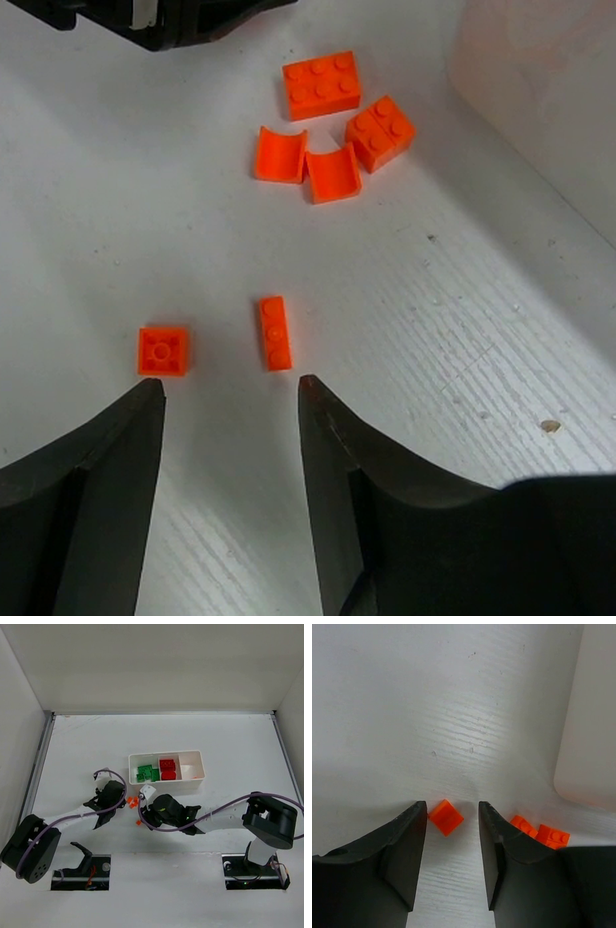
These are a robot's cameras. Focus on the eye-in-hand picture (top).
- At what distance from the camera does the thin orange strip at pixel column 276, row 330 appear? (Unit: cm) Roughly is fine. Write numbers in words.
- Seventeen centimetres
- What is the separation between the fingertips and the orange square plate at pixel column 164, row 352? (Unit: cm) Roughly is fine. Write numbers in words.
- Four centimetres
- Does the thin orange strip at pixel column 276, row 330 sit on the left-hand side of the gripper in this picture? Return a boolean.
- False
